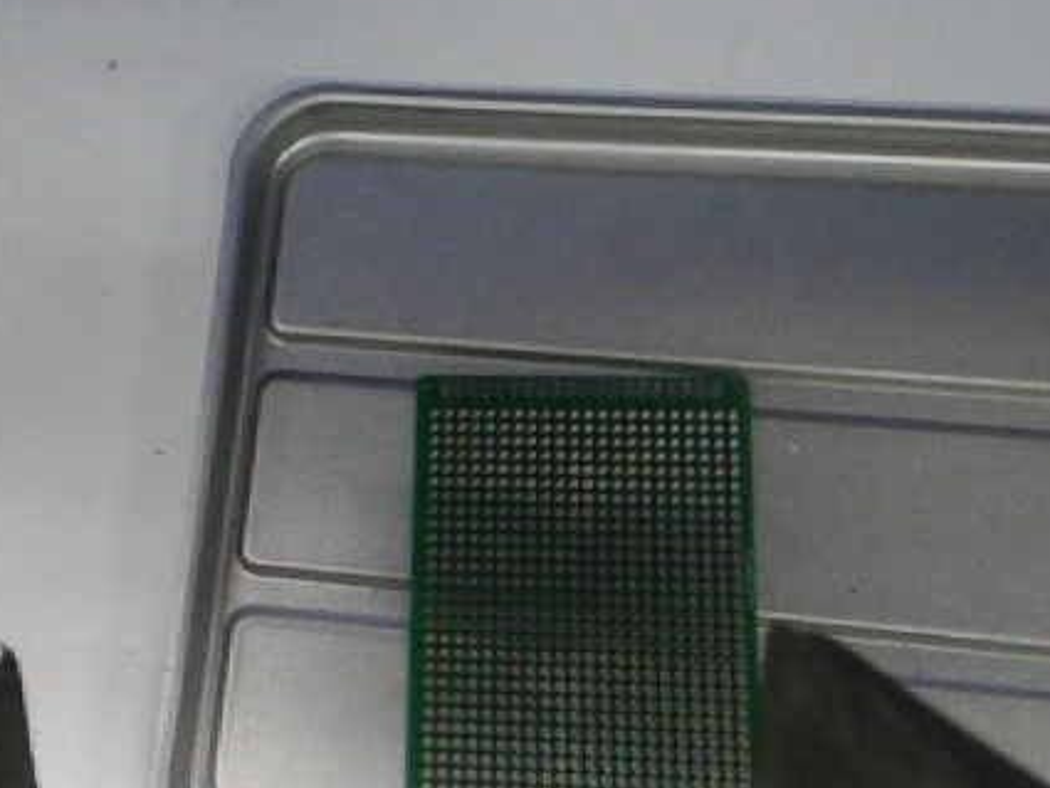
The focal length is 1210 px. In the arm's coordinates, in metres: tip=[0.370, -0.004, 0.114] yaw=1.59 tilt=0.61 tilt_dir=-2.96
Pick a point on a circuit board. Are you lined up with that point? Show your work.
Circuit board: pixel (581, 603)
Going straight down, the gripper lands at: (468, 722)
Offset right in the image ≈ 0.021 m
Offset up in the image ≈ 0.020 m
Image right, in the arm's axes = (cos(yaw), sin(yaw)) = (cos(1.59), sin(1.59)) = (-0.019, 1.000)
Image up, in the arm's axes = (-sin(yaw), cos(yaw)) = (-1.000, -0.019)
Move = offset right × image right + offset up × image up = 0.021 × (-0.019, 1.000) + 0.020 × (-1.000, -0.019) = (-0.020, 0.021) m
Goal = tip + move = (0.370, -0.004) + (-0.020, 0.021) = (0.350, 0.017) m
Length of the move = √((-0.020)² + 0.021²) = 0.029 m
Lined up (within 0.02 m)? 0.029 ≥ 0.02, so no
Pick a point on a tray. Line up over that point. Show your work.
Tray: pixel (332, 658)
Going straight down, the gripper lands at: (468, 722)
Offset right in the image ≈ -0.024 m
Offset up in the image ≈ 0.011 m
Image right, in the arm's axes = (cos(yaw), sin(yaw)) = (cos(1.59), sin(1.59)) = (-0.019, 1.000)
Image up, in the arm's axes = (-sin(yaw), cos(yaw)) = (-1.000, -0.019)
Move = offset right × image right + offset up × image up = -0.024 × (-0.019, 1.000) + 0.011 × (-1.000, -0.019) = (-0.011, -0.024) m
Goal = tip + move = (0.370, -0.004) + (-0.011, -0.024) = (0.359, -0.028) m
Length of the move = √((-0.011)² + (-0.024)²) = 0.026 m
Lined up before moving (within 0.02 m)? 0.026 ≥ 0.02, so no
